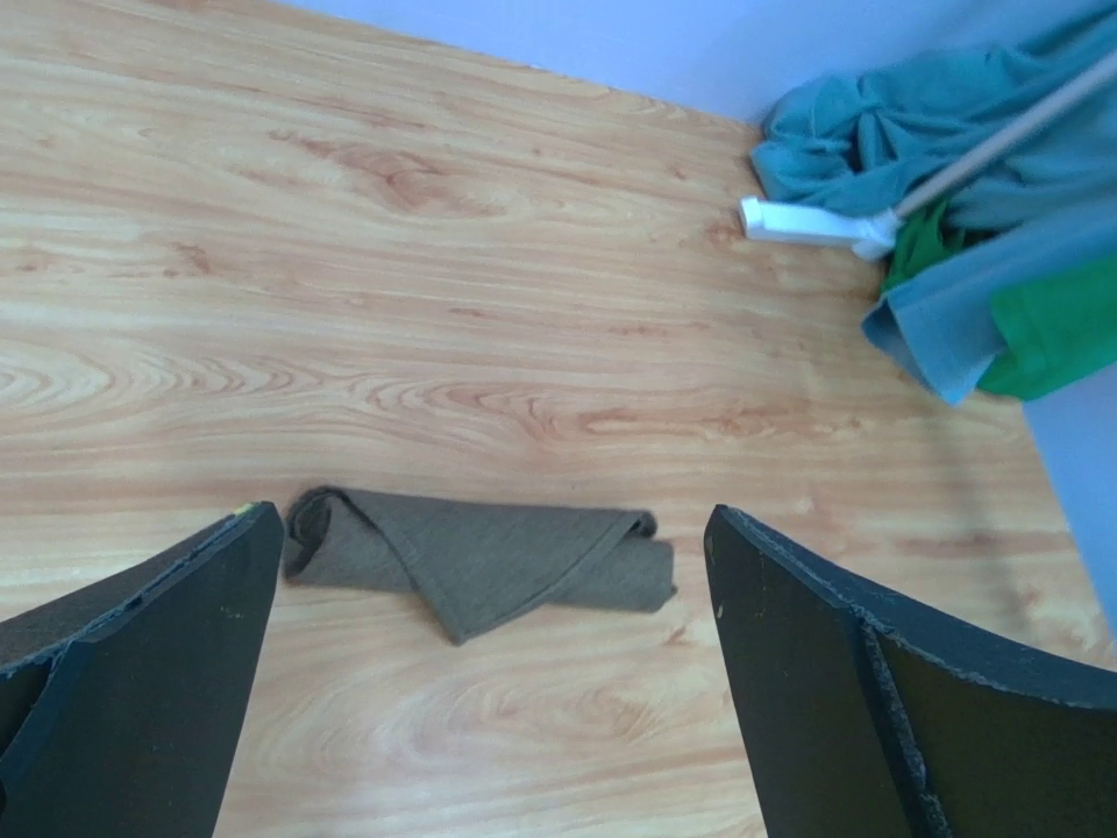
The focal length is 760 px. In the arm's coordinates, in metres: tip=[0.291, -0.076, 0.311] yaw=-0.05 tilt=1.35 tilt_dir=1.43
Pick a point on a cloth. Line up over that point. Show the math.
Cloth: pixel (493, 560)
Where the gripper would land: (274, 690)
Gap right in the image ≈ 0.118 m
Gap up in the image ≈ 0.081 m
Image right, in the arm's axes = (cos(yaw), sin(yaw)) = (cos(-0.05), sin(-0.05)) = (0.999, -0.050)
Image up, in the arm's axes = (-sin(yaw), cos(yaw)) = (0.050, 0.999)
Move = gap right · image right + gap up · image up = 0.118 · (0.999, -0.050) + 0.081 · (0.050, 0.999) = (0.122, 0.075) m
Goal = tip + move = (0.291, -0.076) + (0.122, 0.075) = (0.413, -0.001) m
Distance to move = √(0.122² + 0.075²) = 0.143 m
Lined up to begin with (within 0.02 m)? 0.143 ≥ 0.02, so no
